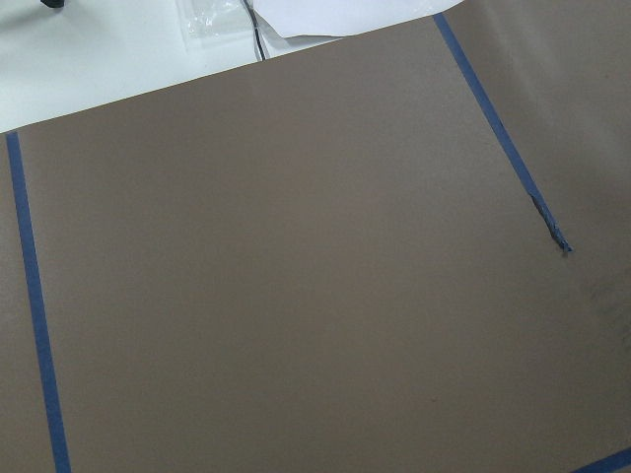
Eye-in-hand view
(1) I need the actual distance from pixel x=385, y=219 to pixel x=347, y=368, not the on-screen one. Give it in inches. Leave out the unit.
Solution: 4.8
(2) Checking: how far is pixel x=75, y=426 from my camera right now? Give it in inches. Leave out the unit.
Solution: 12.8
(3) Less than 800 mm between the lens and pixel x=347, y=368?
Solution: yes
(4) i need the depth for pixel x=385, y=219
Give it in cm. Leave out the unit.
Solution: 37.6
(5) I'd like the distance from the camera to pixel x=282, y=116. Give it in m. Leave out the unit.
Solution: 0.406
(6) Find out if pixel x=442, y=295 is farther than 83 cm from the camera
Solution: no
